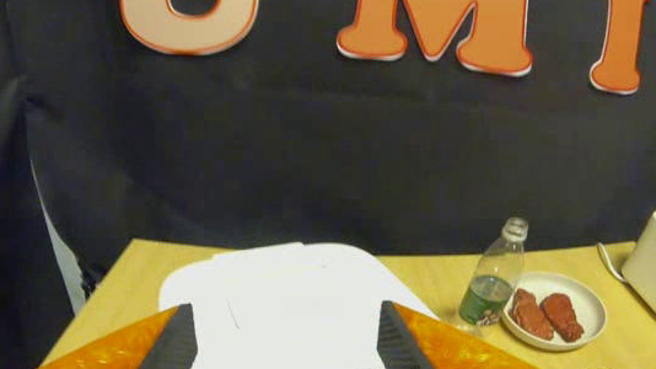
- Of the two, the surface at (490,128) and the surface at (509,348), which one is farther back? Tell me briefly.
- The surface at (490,128) is more distant.
- how far away is the surface at (316,240) from the surface at (509,348)
Tell me briefly.
- That's roughly 43.5 centimeters.
- distance from camera to the surface at (316,240)? Tell me briefly.
- It's roughly 77.8 centimeters from the lens.
- Is it the surface at (571,253) or the surface at (154,304) that's closer to the camera? Tell me briefly.
- I'd say the surface at (154,304).
- does the surface at (301,52) exceed 40 centimeters in distance from the camera
(Y/N)
- Y
- Camera distance of the surface at (5,217)? Tell me briefly.
- About 65.9 centimeters from the camera.
